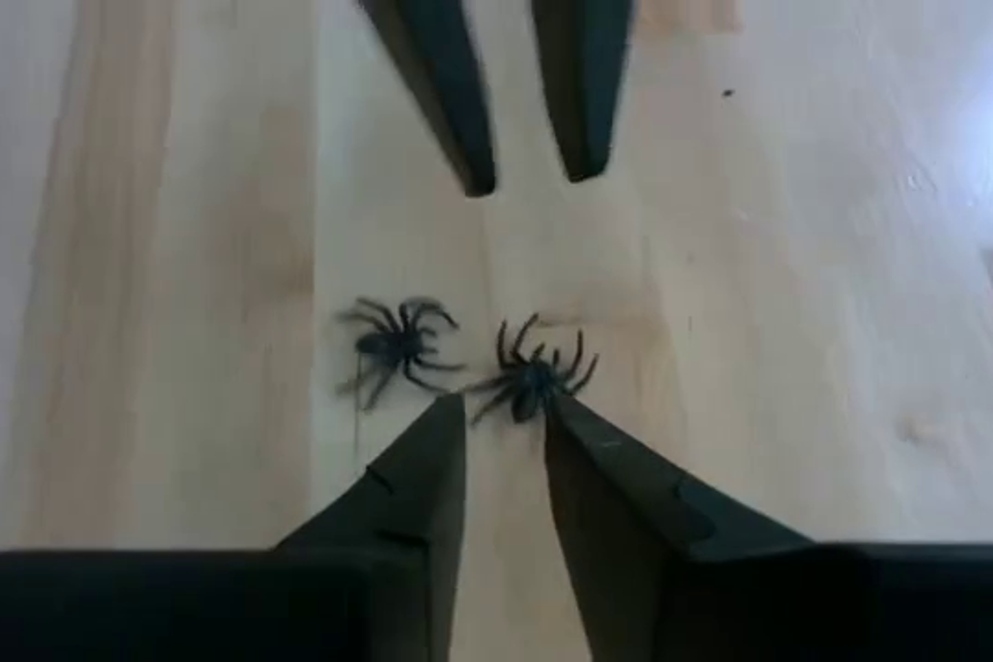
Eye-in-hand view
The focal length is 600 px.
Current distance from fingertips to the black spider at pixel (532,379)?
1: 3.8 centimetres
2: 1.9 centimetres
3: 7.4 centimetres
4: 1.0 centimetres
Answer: 1
